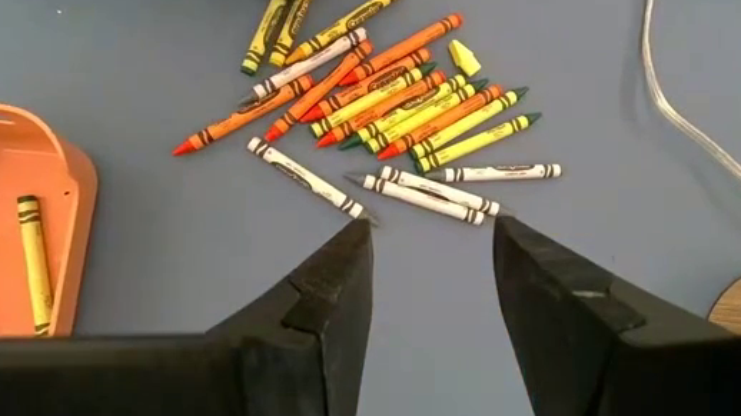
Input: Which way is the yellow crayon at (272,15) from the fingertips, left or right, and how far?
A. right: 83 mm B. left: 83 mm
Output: B. left: 83 mm
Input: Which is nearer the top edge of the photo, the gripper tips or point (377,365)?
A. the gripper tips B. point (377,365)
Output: A. the gripper tips
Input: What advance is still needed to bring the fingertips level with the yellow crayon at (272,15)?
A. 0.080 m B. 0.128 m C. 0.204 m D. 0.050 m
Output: C. 0.204 m
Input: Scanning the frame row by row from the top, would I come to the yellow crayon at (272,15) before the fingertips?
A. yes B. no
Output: A. yes
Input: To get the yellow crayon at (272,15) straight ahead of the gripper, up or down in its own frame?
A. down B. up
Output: B. up
